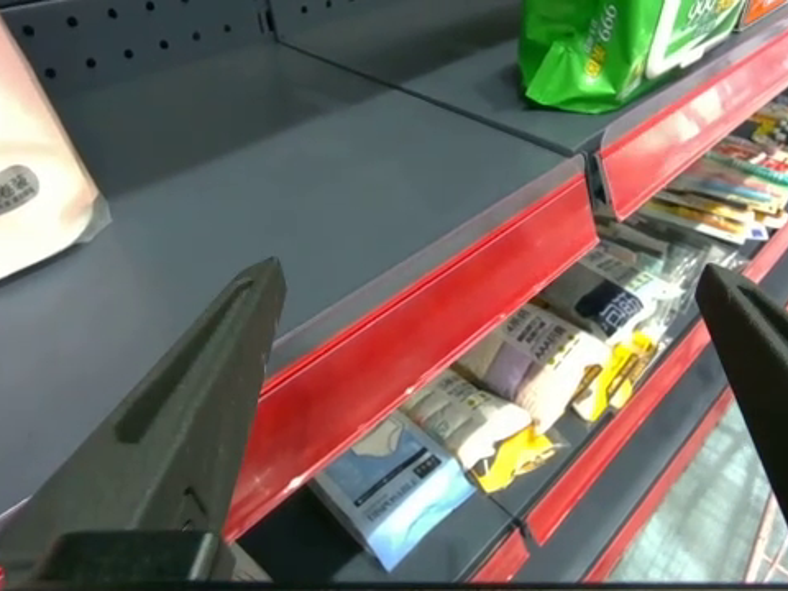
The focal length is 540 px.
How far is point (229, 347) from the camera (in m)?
0.097
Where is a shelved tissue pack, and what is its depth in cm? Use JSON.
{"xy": [394, 485], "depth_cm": 55.1}
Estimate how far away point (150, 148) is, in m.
0.310
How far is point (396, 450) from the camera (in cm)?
58.1
